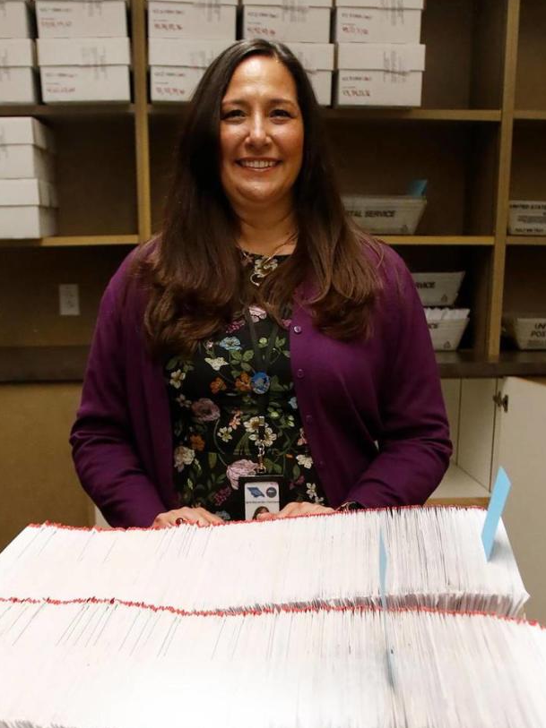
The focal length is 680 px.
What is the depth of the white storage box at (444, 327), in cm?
236.1
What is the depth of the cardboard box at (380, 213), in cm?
227.9
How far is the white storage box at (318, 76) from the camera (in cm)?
203.7
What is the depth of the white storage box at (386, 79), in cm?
207.0
